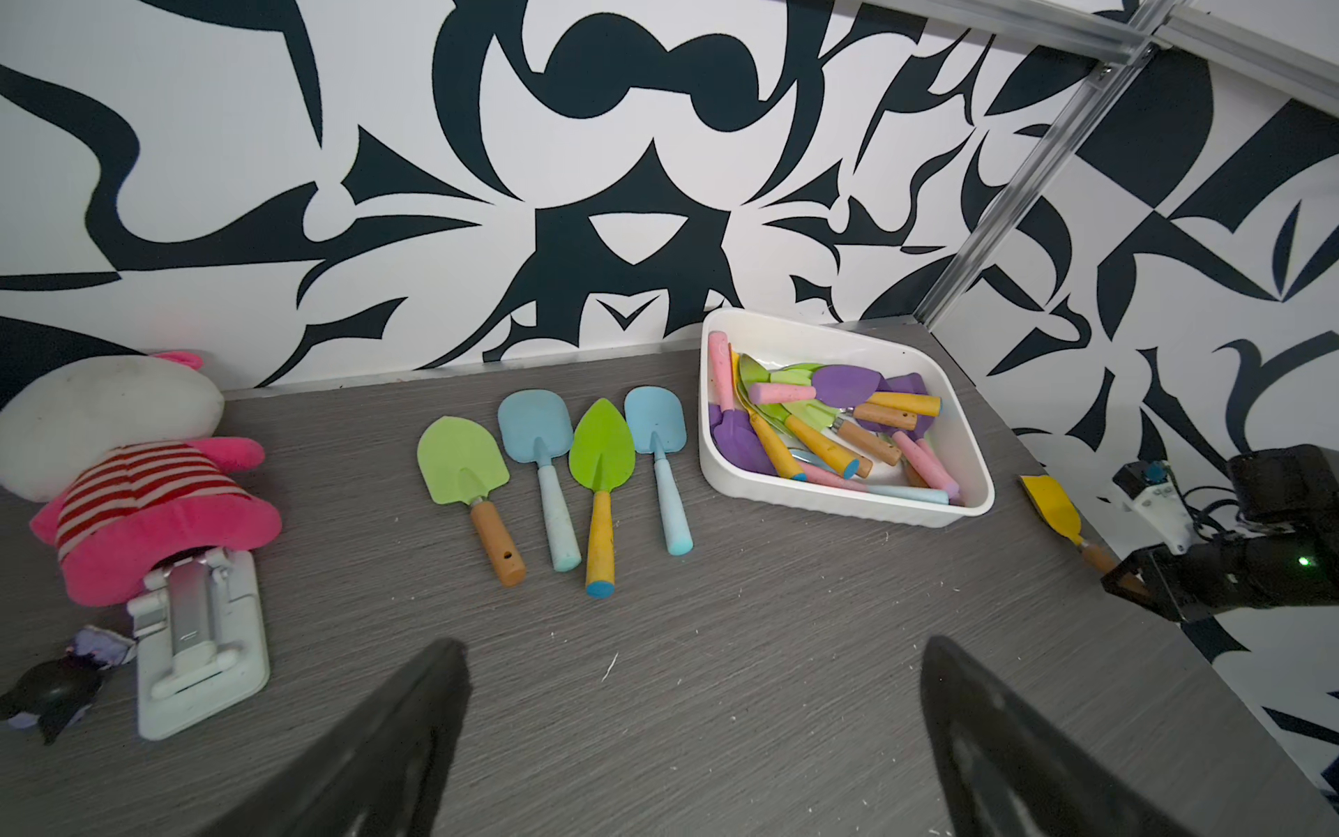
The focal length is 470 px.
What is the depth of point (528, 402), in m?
0.531
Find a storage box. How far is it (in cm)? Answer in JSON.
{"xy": [778, 341], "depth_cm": 65.0}
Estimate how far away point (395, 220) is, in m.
0.433
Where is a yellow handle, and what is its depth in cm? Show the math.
Location: (602, 515)
Edge pixels: (600, 492), (600, 597)
Apparent size = 597 - 492 = 105 px
Actual size ≈ 10.2 cm
Depth = focal length × actual size / apparent size = 470 × 10.2 / 105 = 45.7 cm
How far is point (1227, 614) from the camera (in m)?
0.591
